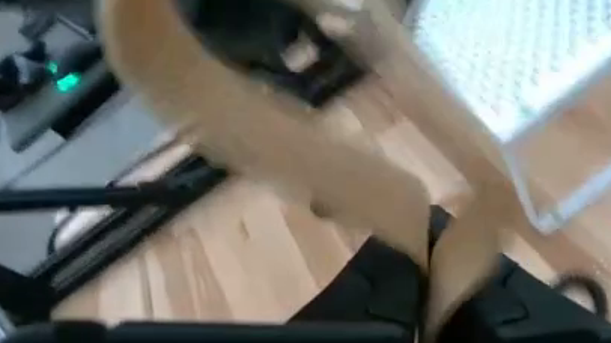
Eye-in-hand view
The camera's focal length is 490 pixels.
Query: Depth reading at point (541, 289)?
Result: About 0.064 m.
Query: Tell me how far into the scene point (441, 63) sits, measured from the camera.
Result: About 0.357 m from the camera.
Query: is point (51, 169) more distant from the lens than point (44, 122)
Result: yep
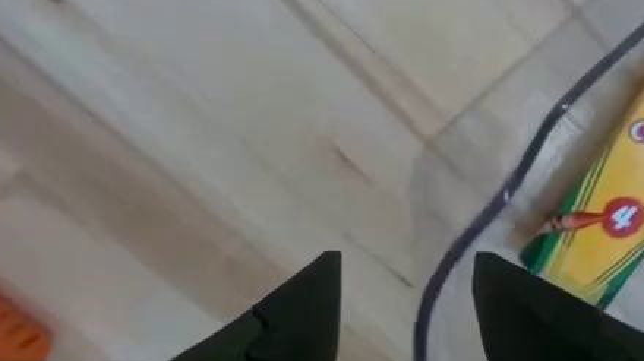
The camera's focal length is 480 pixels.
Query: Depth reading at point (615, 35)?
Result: About 0.172 m.
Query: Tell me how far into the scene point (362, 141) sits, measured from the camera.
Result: About 0.187 m from the camera.
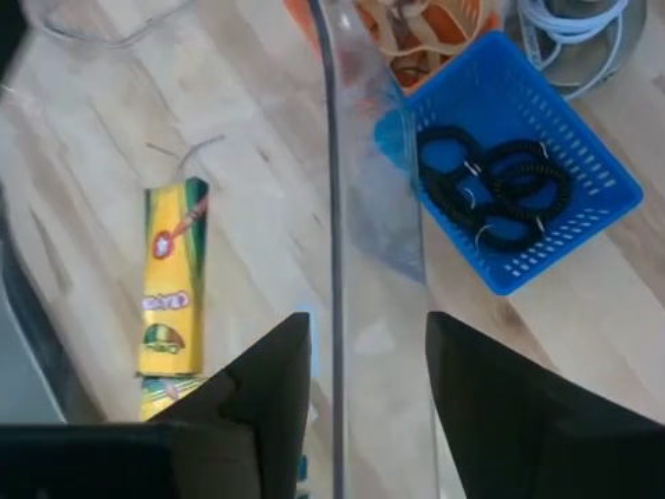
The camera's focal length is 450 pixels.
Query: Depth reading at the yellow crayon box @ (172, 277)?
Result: About 0.223 m.
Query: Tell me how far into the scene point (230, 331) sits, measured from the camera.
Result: About 0.424 m from the camera.
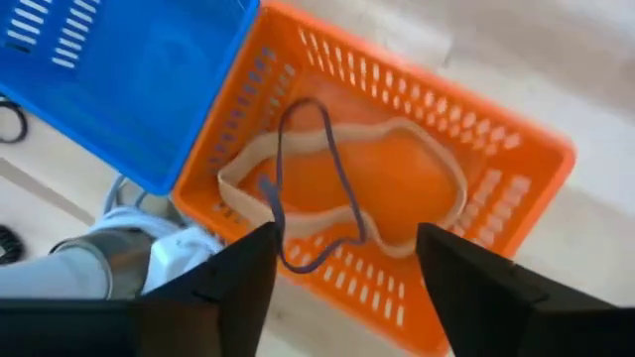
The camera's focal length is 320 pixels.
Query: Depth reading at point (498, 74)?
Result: About 0.184 m.
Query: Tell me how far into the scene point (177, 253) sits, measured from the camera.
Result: About 0.148 m from the camera.
